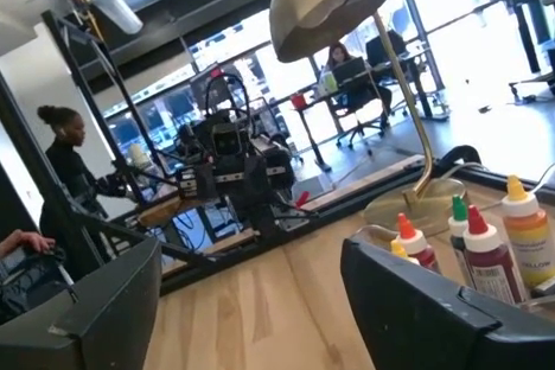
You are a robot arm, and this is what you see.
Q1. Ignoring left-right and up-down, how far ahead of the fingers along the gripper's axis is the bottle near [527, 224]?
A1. about 23.8 cm

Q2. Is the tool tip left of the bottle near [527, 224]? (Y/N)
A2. Y

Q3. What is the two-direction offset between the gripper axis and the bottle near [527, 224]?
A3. right: 28.0 cm, down: 10.0 cm

